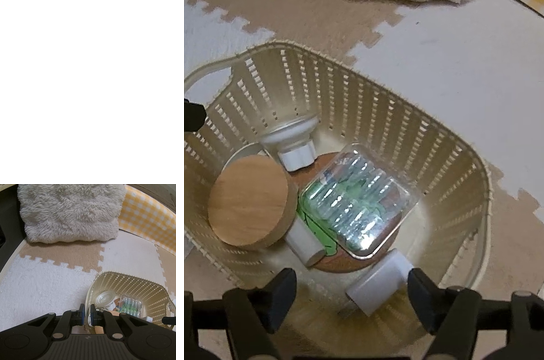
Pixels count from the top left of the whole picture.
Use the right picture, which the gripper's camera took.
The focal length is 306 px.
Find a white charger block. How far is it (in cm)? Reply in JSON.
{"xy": [381, 284], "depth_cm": 19.8}
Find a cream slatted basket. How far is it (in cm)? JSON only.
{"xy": [434, 145], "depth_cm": 18.4}
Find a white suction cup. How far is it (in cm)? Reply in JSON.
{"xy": [293, 143], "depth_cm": 22.7}
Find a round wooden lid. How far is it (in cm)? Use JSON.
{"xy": [249, 202], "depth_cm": 19.7}
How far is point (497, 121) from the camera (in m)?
0.272
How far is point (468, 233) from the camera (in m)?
0.162
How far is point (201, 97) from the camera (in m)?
0.278
